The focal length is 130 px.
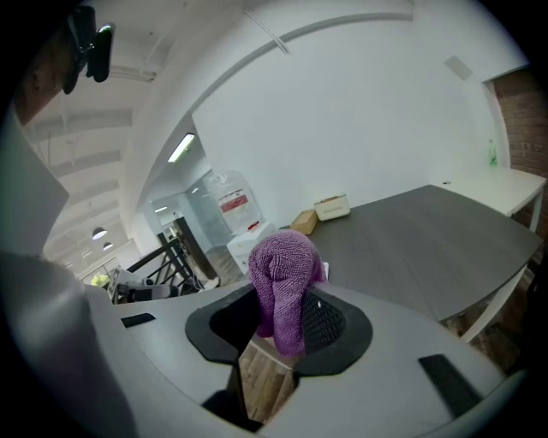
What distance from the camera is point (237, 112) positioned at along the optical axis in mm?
813

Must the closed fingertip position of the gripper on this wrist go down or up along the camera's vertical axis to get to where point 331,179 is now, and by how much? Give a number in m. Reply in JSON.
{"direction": "up", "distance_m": 0.300}

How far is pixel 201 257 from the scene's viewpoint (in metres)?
1.847

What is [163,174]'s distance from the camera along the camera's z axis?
302.9cm

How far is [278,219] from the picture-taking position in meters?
1.024

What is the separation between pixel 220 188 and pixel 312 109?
2.564 ft

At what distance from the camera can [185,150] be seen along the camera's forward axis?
283.8 cm

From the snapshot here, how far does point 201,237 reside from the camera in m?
3.880

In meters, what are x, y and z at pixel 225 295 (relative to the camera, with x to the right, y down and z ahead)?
(-0.034, 0.050, 0.072)

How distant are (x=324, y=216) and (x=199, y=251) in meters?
1.968

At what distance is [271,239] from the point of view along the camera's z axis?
93mm

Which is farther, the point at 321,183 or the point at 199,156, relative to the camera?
the point at 199,156

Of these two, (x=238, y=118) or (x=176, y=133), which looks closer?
(x=238, y=118)

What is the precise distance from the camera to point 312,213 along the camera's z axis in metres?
0.809

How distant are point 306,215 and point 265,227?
12.14 inches

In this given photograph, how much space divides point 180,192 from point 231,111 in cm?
381.8

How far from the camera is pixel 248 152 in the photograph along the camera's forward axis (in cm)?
91.1

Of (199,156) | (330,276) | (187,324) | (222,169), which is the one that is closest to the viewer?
(187,324)

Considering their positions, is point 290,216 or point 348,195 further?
point 290,216

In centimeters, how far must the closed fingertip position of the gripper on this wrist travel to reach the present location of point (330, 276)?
36.2

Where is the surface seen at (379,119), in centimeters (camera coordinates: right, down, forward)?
(60.8, -58.9, 54.3)

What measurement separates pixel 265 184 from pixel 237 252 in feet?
1.785

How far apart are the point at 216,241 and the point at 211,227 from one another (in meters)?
0.481

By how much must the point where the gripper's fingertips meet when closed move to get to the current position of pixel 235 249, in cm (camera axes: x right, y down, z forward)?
(-29.9, 17.5, 76.6)

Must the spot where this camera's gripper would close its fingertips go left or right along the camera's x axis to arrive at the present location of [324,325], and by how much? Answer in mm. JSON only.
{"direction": "right", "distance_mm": 36}

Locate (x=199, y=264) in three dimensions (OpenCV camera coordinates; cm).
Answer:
(-127.2, 76.7, 181.6)

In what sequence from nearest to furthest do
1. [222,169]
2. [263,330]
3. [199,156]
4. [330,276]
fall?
[263,330], [330,276], [222,169], [199,156]
